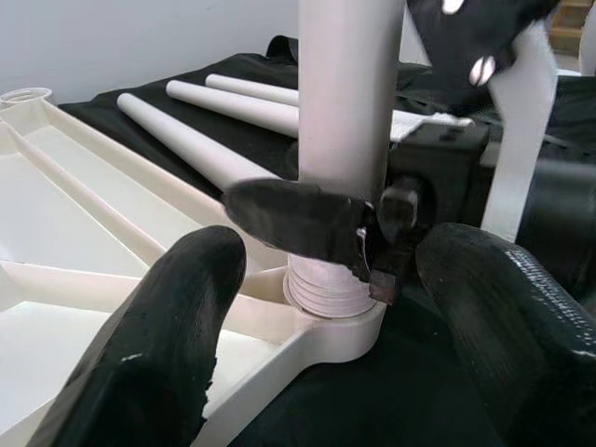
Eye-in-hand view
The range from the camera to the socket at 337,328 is 15.3 centimetres.
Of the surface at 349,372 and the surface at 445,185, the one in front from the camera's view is the surface at 445,185.
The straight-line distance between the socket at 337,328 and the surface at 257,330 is 3.7 centimetres.
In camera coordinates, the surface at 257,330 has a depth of 16.6 centimetres.
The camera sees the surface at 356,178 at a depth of 12.5 centimetres.
